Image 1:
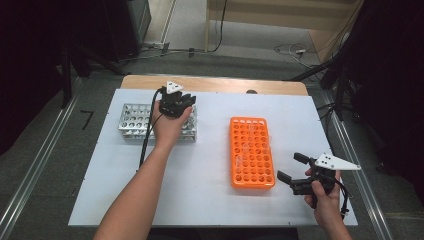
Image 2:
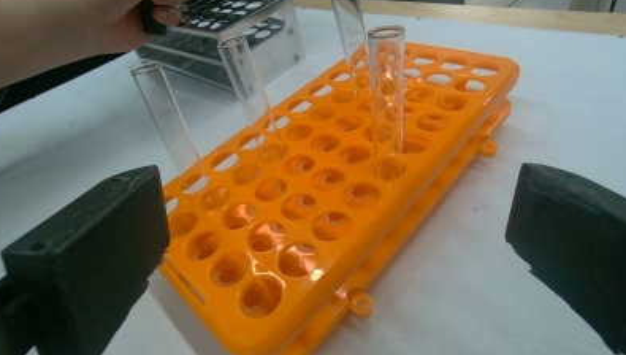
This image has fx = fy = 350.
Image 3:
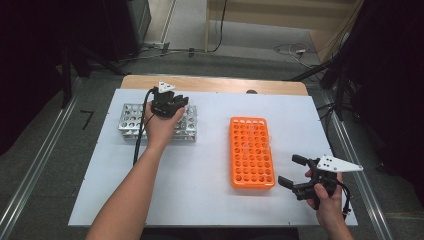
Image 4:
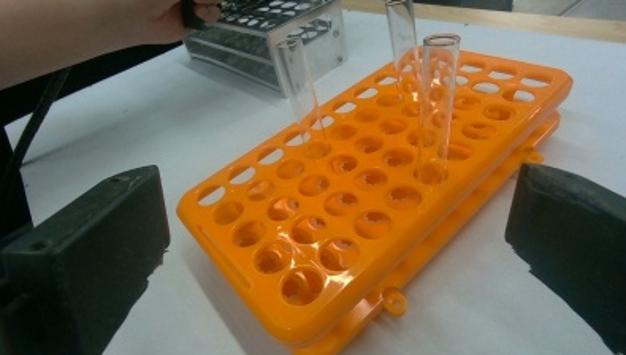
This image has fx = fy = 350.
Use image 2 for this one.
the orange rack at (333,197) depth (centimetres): 17
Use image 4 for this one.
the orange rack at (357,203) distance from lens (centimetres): 18
